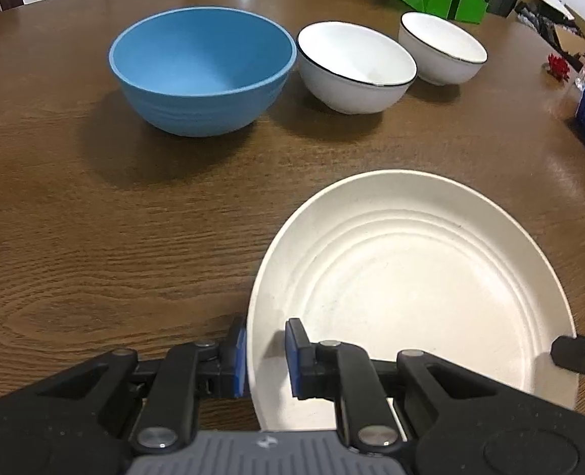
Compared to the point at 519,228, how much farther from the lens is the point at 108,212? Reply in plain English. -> Around 48 mm deeper.
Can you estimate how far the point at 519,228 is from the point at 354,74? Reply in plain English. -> 245 mm
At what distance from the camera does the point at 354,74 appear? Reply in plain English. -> Looks like 369 mm.
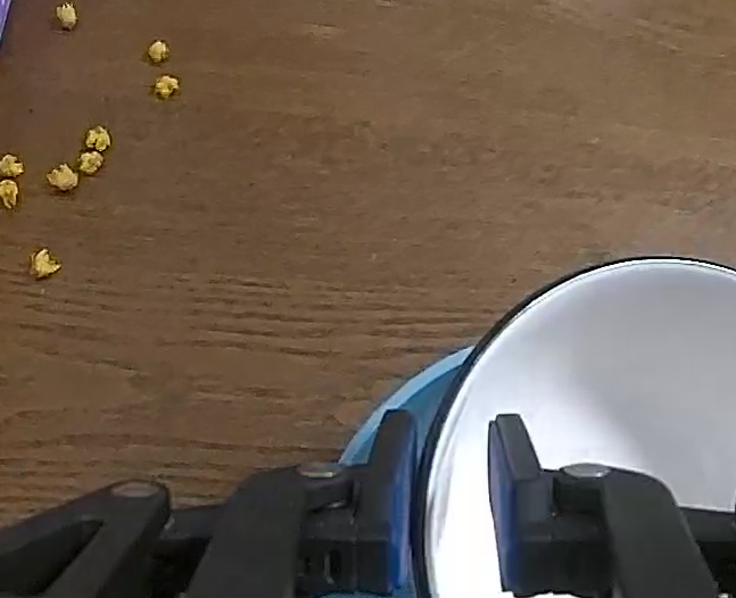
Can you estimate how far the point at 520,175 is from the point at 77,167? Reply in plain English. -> 186 mm
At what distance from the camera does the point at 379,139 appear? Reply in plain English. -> Looks like 356 mm.
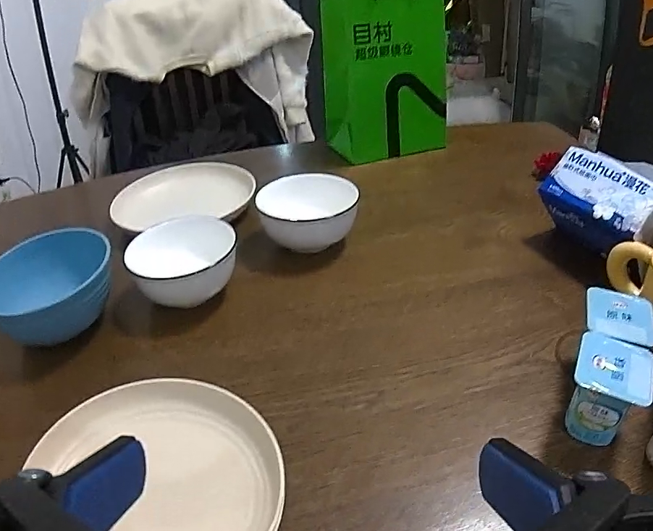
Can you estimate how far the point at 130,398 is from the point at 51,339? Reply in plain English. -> 131 mm
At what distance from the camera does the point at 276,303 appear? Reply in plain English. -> Looks like 540 mm.
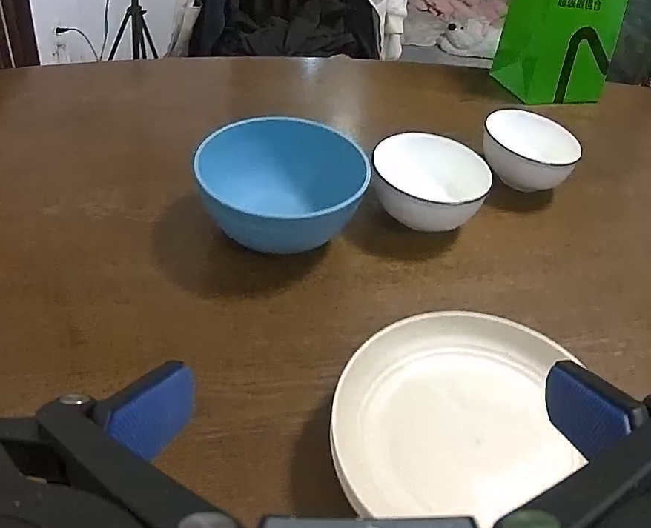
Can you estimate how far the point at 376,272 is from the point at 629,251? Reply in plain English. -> 293 mm
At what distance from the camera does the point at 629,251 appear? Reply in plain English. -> Looks like 542 mm.
